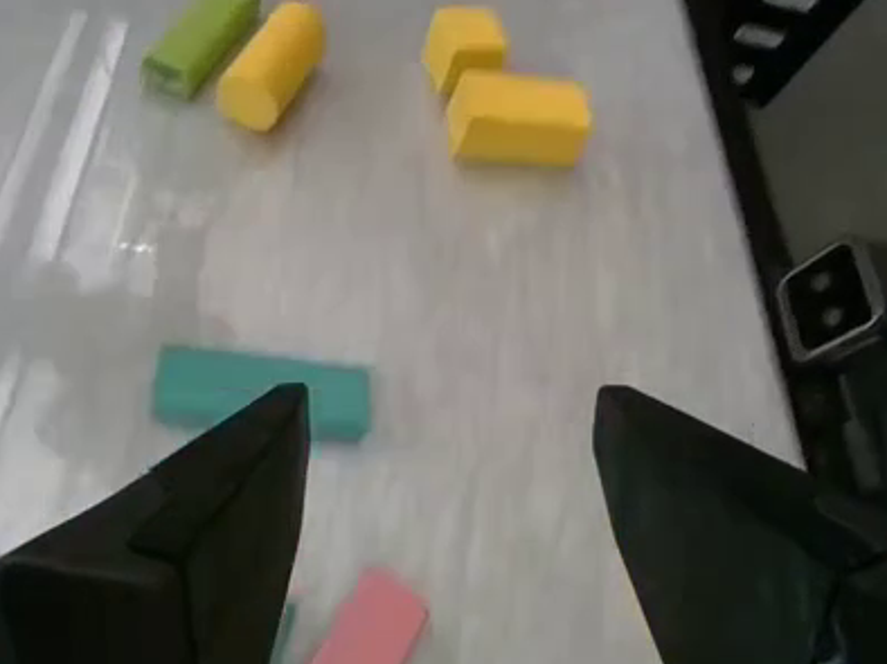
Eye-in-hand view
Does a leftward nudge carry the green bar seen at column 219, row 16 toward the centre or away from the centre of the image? away from the centre
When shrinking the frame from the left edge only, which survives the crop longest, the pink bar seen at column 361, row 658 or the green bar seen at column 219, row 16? the pink bar
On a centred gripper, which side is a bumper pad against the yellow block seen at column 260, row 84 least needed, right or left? right
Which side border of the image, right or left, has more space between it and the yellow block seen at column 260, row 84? right
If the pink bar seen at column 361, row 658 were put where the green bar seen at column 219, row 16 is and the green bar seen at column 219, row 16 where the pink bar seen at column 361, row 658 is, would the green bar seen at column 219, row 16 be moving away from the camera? no
